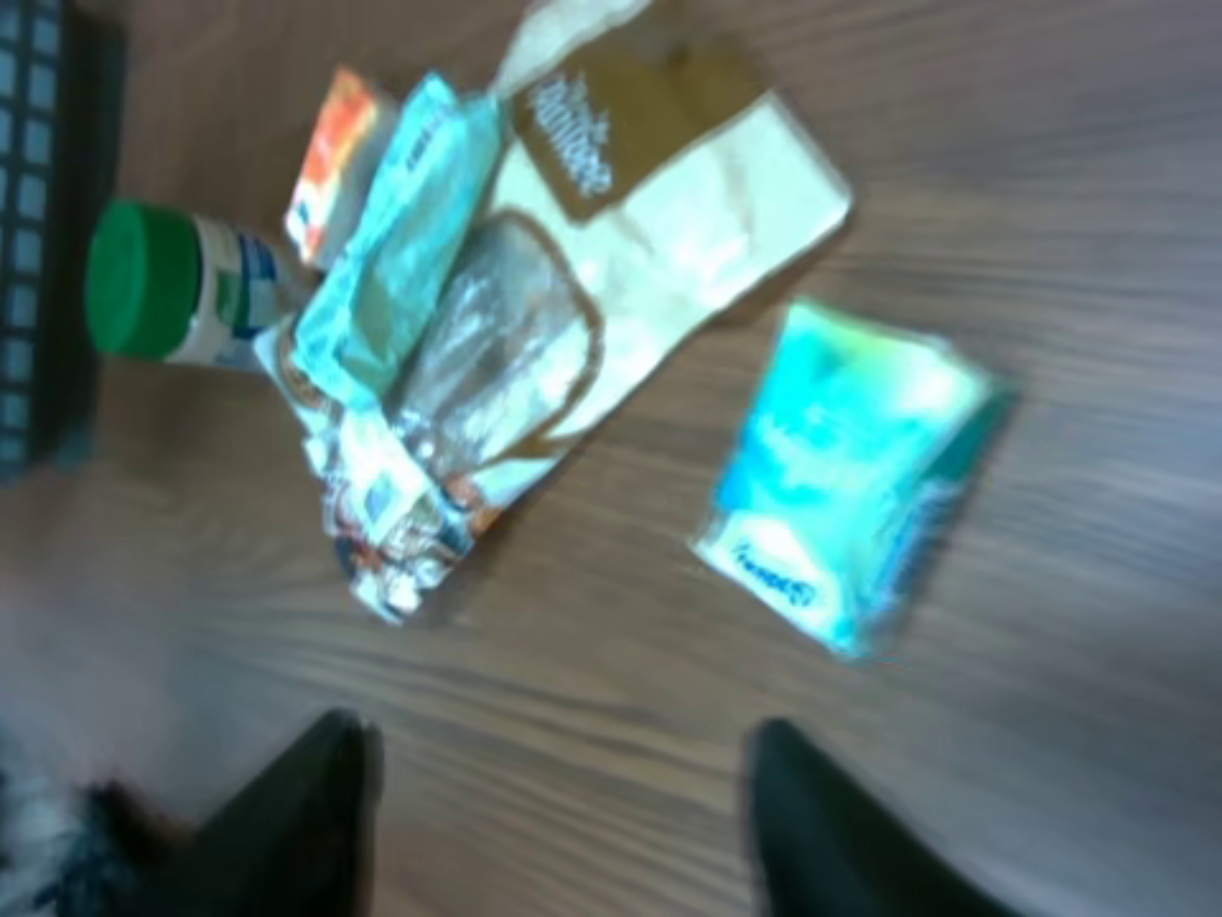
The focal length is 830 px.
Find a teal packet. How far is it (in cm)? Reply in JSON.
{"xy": [877, 411], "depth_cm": 18.5}
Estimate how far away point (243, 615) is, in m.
0.43
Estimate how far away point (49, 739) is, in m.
0.61
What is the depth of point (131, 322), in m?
0.34
